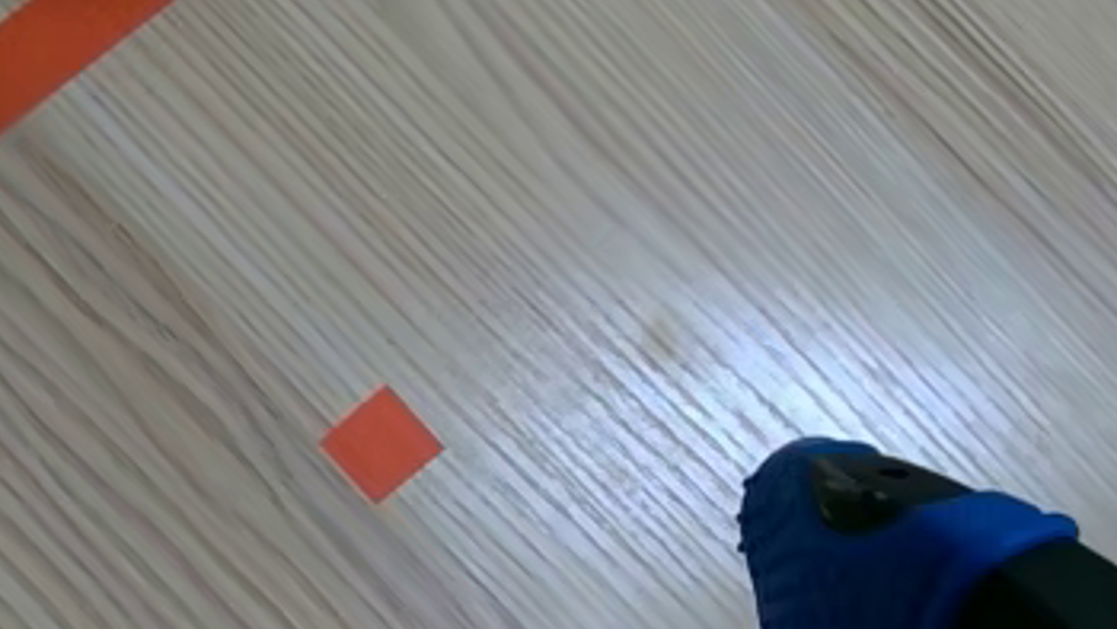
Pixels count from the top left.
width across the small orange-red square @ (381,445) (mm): 19
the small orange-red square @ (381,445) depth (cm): 27.3
